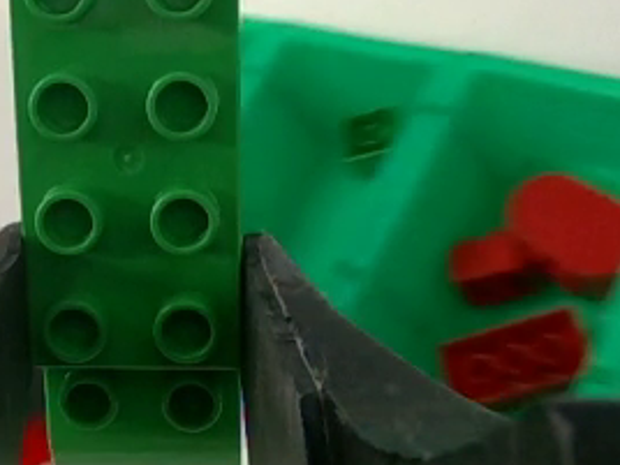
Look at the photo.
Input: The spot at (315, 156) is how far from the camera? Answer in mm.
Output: Around 553 mm.
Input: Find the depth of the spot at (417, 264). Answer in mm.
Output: Its depth is about 446 mm.
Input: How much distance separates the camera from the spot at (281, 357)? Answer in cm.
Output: The camera is 9.6 cm from the spot at (281, 357).
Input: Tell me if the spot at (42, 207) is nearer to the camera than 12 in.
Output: yes
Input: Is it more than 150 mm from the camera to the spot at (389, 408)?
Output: no
